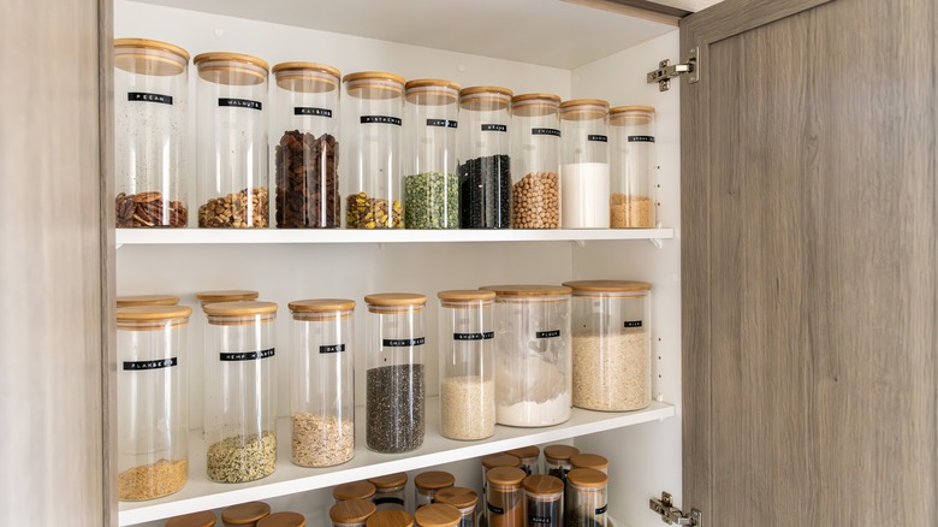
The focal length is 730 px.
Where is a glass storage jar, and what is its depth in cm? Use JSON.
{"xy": [153, 400], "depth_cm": 103.6}
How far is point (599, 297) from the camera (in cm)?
144.2
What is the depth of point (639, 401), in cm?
141.9
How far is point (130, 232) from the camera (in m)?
0.981
